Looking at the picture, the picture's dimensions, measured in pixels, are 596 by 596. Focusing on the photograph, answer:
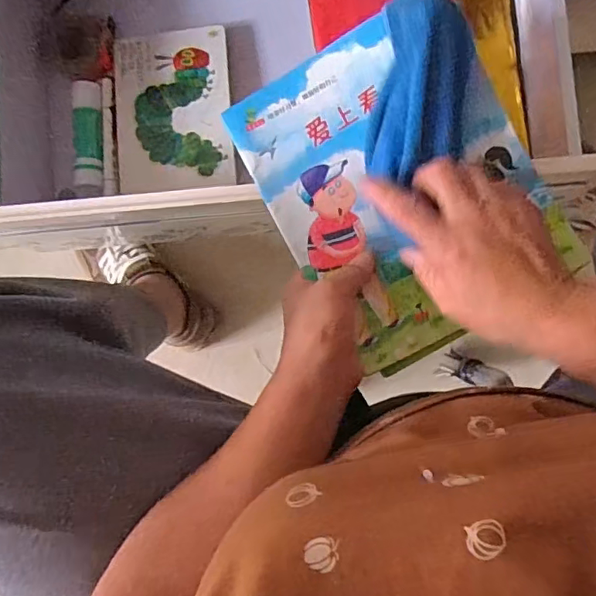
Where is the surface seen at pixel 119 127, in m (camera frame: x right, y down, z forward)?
(-0.197, -0.189, 0.591)

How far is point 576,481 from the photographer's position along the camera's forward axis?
210 millimetres

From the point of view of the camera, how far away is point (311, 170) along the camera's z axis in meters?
0.45

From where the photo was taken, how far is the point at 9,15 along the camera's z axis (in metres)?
0.58

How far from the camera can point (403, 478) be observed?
0.785ft

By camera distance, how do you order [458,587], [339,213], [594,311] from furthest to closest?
[339,213]
[594,311]
[458,587]

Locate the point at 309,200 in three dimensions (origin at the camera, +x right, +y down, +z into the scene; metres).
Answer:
(0.010, -0.082, 0.447)

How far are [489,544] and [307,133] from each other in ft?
1.15

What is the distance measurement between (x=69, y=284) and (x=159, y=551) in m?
0.27

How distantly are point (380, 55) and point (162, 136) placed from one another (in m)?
0.27

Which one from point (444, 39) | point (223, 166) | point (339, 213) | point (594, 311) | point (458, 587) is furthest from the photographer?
point (223, 166)

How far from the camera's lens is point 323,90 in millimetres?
445

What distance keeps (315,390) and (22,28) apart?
530 millimetres

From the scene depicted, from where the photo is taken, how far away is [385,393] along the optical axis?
0.73m

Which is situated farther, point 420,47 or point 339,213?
point 339,213

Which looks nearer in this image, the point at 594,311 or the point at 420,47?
the point at 594,311

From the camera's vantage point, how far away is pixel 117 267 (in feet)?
2.36

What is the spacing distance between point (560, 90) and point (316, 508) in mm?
437

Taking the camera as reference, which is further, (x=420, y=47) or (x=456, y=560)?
(x=420, y=47)

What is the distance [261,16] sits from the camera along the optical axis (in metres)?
0.61

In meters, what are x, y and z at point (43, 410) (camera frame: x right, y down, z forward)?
(-0.155, 0.068, 0.329)

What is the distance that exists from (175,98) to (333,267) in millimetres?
287

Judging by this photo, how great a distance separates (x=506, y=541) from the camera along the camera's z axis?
191 millimetres
